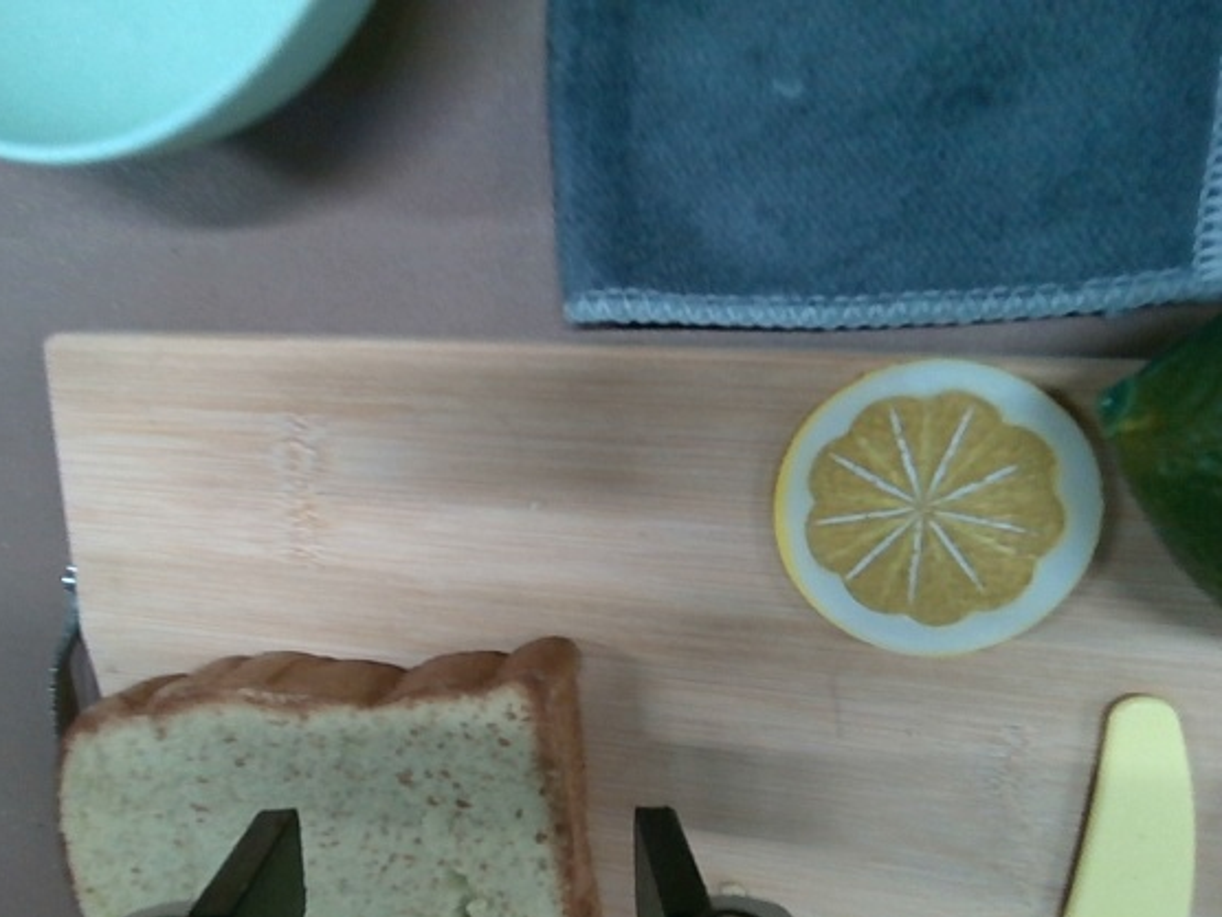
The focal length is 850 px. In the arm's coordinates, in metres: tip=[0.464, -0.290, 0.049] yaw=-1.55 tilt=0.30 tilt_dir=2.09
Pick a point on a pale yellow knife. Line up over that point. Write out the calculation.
Pale yellow knife: pixel (1126, 869)
Going straight down, the gripper lands at: (503, 773)
Offset right in the picture: about 0.129 m
Offset up in the picture: about -0.015 m
Picture right, in the arm's axes = (cos(yaw), sin(yaw)) = (cos(-1.55), sin(-1.55)) = (0.021, -1.000)
Picture up, in the arm's axes = (-sin(yaw), cos(yaw)) = (1.000, 0.021)
Move = offset right * picture right + offset up * picture up = 0.129 * (0.021, -1.000) + (-0.015) * (1.000, 0.021) = (-0.012, -0.129) m
Target = tip + move = (0.464, -0.290) + (-0.012, -0.129) = (0.452, -0.419) m
Distance to move = sqrt((-0.012)^2 + (-0.129)^2) = 0.130 m
Lined up before the move (within 0.02 m)? 0.130 >= 0.02, so no
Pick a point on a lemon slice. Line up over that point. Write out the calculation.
Lemon slice: pixel (939, 509)
Going straight down, the gripper lands at: (503, 773)
Offset right in the picture: about 0.084 m
Offset up in the picture: about 0.060 m
Picture right, in the arm's axes = (cos(yaw), sin(yaw)) = (cos(-1.55), sin(-1.55)) = (0.021, -1.000)
Picture up, in the arm's axes = (-sin(yaw), cos(yaw)) = (1.000, 0.021)
Move = offset right * picture right + offset up * picture up = 0.084 * (0.021, -1.000) + 0.060 * (1.000, 0.021) = (0.062, -0.083) m
Target = tip + move = (0.464, -0.290) + (0.062, -0.083) = (0.526, -0.373) m
Distance to move = sqrt(0.062^2 + (-0.083)^2) = 0.104 m
Lined up before the move (within 0.02 m)? 0.104 >= 0.02, so no
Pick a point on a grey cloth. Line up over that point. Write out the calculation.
Grey cloth: pixel (884, 152)
Going straight down, the gripper lands at: (503, 773)
Offset right in the picture: about 0.071 m
Offset up in the picture: about 0.127 m
Picture right, in the arm's axes = (cos(yaw), sin(yaw)) = (cos(-1.55), sin(-1.55)) = (0.021, -1.000)
Picture up, in the arm's axes = (-sin(yaw), cos(yaw)) = (1.000, 0.021)
Move = offset right * picture right + offset up * picture up = 0.071 * (0.021, -1.000) + 0.127 * (1.000, 0.021) = (0.128, -0.068) m
Target = tip + move = (0.464, -0.290) + (0.128, -0.068) = (0.592, -0.358) m
Distance to move = sqrt(0.128^2 + (-0.068)^2) = 0.145 m
Lined up before the move (within 0.02 m)? 0.145 >= 0.02, so no
